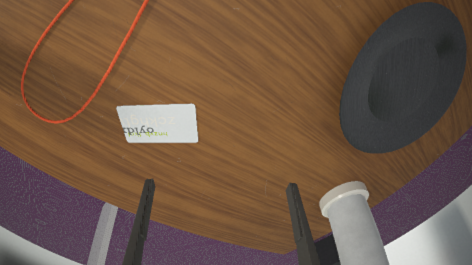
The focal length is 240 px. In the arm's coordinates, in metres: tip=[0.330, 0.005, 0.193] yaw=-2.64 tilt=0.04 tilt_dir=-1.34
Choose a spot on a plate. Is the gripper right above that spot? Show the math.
Plate: pixel (403, 78)
Where the gripper would land: (218, 80)
Gap right in the picture ~ 0.214 m
Gap up in the picture ~ 0.025 m
Picture right, in the arm's axes = (cos(yaw), sin(yaw)) = (cos(-2.64), sin(-2.64)) = (-0.877, -0.481)
Picture up, in the arm's axes = (-sin(yaw), cos(yaw)) = (0.481, -0.877)
Move = gap right * picture right + gap up * picture up = 0.214 * (-0.877, -0.481) + 0.025 * (0.481, -0.877) = (-0.176, -0.125) m
New position = tip + move = (0.330, 0.005) + (-0.176, -0.125) = (0.154, -0.120) m
Length of the move = sqrt((-0.176)**2 + (-0.125)**2) = 0.216 m
Lined up (within 0.02 m)? 0.216 >= 0.02, so no
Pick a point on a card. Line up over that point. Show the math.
Card: pixel (159, 123)
Where the gripper would land: (218, 80)
Gap right in the picture ~ -0.061 m
Gap up in the picture ~ -0.055 m
Picture right, in the arm's axes = (cos(yaw), sin(yaw)) = (cos(-2.64), sin(-2.64)) = (-0.877, -0.481)
Picture up, in the arm's axes = (-sin(yaw), cos(yaw)) = (0.481, -0.877)
Move = gap right * picture right + gap up * picture up = -0.061 * (-0.877, -0.481) + (-0.055) * (0.481, -0.877) = (0.027, 0.078) m
New position = tip + move = (0.330, 0.005) + (0.027, 0.078) = (0.357, 0.083) m
Length of the move = sqrt(0.027**2 + 0.078**2) = 0.083 m
Lined up to begin with (within 0.02 m)? 0.083 >= 0.02, so no
